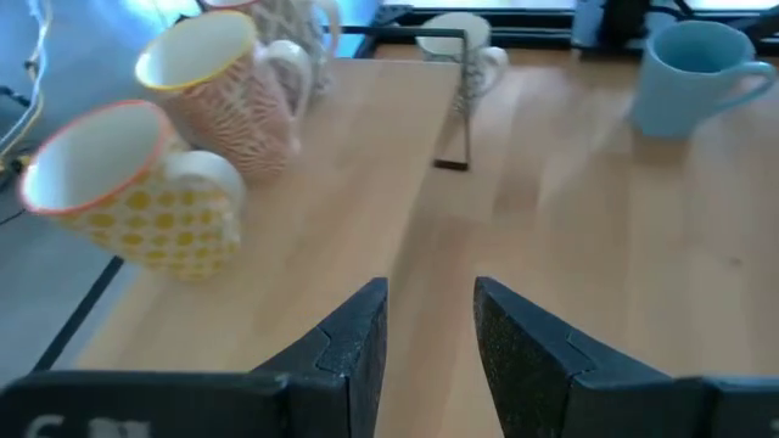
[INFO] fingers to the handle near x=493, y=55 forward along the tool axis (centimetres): 40.4
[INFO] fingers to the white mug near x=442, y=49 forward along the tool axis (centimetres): 39.5
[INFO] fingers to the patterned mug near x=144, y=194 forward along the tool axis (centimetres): 10.3
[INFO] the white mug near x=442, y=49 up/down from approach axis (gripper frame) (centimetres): up 8.9
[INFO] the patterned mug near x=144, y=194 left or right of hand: left
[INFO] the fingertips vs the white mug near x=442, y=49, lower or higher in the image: lower
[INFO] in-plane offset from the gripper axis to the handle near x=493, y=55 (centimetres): right 10.6; up 8.4
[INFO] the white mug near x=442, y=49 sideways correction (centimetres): right 4.5
